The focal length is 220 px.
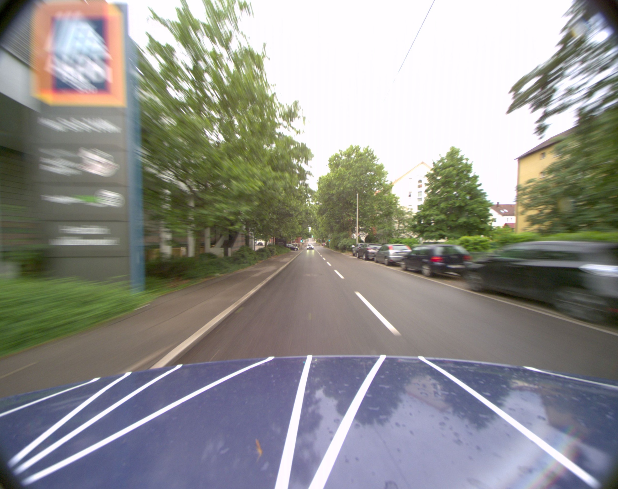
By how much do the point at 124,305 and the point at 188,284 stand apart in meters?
3.49

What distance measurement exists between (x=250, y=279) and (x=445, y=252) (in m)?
9.41

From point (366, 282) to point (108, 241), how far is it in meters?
8.50

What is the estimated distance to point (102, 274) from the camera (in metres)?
5.52

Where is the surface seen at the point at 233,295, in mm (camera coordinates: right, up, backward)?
(-2445, -1541, -6892)

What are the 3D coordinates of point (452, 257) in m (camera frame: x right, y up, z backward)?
(5.90, -0.44, -9.00)

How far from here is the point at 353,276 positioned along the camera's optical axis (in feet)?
35.5

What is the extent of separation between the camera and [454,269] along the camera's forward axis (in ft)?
28.5

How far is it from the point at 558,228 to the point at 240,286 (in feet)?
70.8

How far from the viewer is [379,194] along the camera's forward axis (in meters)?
33.8

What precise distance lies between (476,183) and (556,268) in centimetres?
2867

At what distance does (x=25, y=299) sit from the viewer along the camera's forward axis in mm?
3717

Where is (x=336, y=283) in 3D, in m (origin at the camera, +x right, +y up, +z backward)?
(1.10, -1.54, -9.20)

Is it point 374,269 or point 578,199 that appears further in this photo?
point 578,199

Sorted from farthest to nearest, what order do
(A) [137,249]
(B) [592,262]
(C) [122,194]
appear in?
(A) [137,249] → (C) [122,194] → (B) [592,262]

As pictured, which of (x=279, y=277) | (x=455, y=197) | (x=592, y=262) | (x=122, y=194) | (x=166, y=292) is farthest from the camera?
(x=455, y=197)

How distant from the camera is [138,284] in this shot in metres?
5.86

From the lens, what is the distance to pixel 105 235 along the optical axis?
542 cm

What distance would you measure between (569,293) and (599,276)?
0.57m

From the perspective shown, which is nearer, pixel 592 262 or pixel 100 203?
pixel 592 262

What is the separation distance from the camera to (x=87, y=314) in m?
4.11

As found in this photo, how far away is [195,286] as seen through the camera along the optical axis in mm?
8149

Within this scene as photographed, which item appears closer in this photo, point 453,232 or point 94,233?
point 94,233
